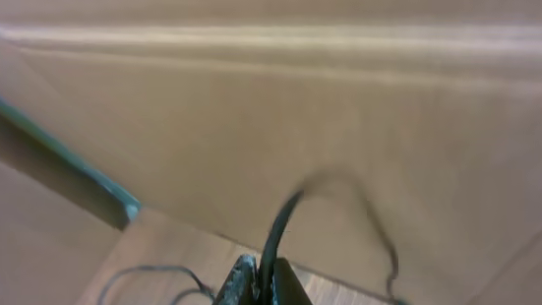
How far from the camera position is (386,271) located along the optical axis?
1.155ft

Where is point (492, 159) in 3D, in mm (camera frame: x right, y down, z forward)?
(99, 3, 141)

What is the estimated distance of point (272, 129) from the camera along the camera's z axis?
201 mm

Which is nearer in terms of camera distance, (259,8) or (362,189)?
(259,8)

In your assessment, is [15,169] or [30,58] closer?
[30,58]

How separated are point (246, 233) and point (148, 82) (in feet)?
1.06

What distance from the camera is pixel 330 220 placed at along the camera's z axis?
11.72 inches

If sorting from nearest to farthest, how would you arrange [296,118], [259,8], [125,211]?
1. [259,8]
2. [296,118]
3. [125,211]

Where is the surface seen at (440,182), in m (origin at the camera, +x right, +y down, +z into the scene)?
(0.092, 0.016, 0.172)

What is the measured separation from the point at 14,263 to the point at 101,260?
0.527ft

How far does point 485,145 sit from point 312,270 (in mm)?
407

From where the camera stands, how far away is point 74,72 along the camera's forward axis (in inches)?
10.43

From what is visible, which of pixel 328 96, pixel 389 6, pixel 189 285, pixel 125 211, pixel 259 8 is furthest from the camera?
pixel 125 211

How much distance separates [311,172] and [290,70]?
9.7 cm

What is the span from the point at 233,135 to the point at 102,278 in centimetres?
56.1

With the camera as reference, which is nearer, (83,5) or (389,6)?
(389,6)

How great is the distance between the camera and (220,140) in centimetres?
24.9

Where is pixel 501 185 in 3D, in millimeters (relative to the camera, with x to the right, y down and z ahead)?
(112, 16, 154)

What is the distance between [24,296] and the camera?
0.52 m

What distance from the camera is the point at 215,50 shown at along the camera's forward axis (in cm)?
16.0

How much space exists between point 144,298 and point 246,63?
0.56 meters

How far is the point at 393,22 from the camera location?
0.11 m

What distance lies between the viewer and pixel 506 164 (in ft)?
0.46
